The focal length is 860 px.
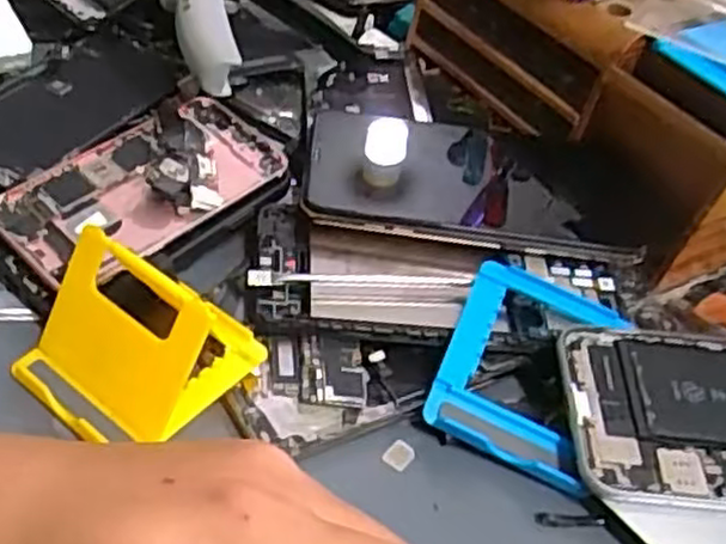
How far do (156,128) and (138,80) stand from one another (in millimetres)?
84

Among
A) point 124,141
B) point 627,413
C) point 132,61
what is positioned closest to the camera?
point 627,413

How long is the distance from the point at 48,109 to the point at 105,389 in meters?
0.18

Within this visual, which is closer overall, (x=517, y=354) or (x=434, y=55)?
(x=517, y=354)

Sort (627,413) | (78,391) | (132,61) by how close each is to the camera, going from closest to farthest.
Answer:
(78,391) → (627,413) → (132,61)

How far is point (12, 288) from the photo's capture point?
349mm

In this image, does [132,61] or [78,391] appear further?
[132,61]

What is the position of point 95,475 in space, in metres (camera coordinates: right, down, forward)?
(-0.076, 0.057, 0.233)

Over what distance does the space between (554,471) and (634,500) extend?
29 mm

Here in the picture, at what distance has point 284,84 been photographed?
478 millimetres

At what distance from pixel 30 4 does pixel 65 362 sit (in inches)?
10.49

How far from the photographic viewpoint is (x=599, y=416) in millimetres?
355

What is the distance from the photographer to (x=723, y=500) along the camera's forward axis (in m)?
0.34

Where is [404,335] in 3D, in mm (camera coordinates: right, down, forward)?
(16, 27, 374)

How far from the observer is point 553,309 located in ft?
1.28

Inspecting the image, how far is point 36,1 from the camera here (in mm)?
491

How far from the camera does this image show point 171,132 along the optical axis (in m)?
0.41

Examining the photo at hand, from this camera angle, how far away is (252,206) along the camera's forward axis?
15.72 inches

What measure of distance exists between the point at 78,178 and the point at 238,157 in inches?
3.12

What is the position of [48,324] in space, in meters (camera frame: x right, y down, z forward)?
(-0.129, 0.022, 0.335)

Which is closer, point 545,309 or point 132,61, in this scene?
point 545,309

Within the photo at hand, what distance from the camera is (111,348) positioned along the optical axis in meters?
0.32
